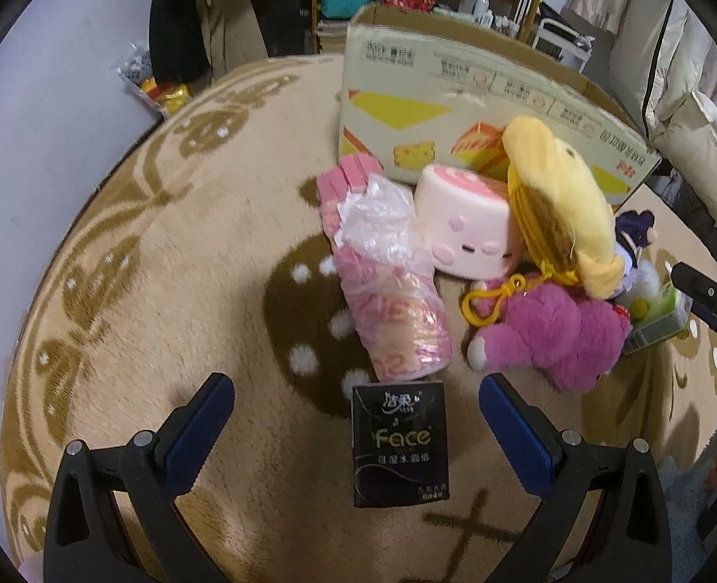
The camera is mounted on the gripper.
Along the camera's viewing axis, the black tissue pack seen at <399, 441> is 12.4 centimeters out.
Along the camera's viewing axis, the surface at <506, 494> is 12.7 centimeters out.
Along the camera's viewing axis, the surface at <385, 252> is 15.0 centimeters out.
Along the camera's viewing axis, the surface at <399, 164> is 18.8 centimeters out.
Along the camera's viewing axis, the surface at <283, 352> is 15.4 centimeters out.
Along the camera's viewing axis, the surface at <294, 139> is 22.4 centimeters out.
